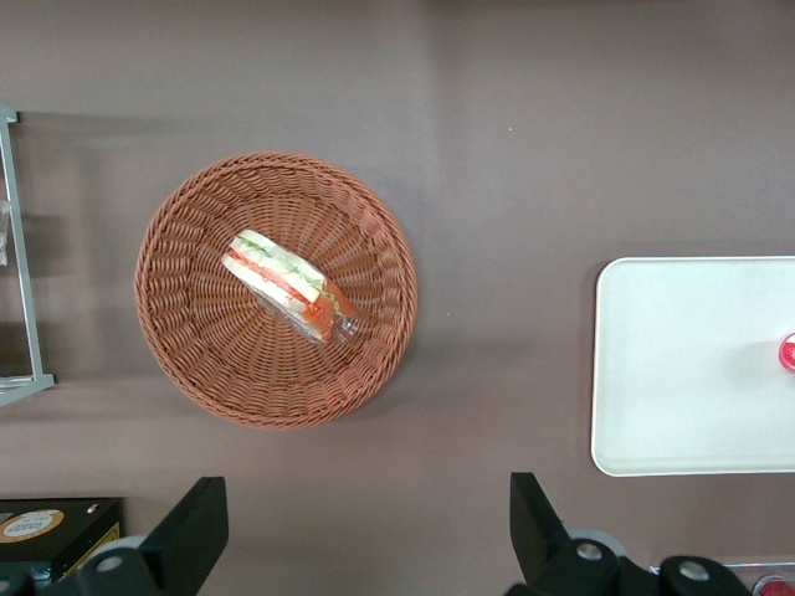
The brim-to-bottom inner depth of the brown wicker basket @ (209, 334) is 44 mm.
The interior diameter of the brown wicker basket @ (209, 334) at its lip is 274 mm.
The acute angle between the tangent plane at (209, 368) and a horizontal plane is 58°.
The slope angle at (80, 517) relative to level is 89°.
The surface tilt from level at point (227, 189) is 60°.
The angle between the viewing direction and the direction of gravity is 5°.
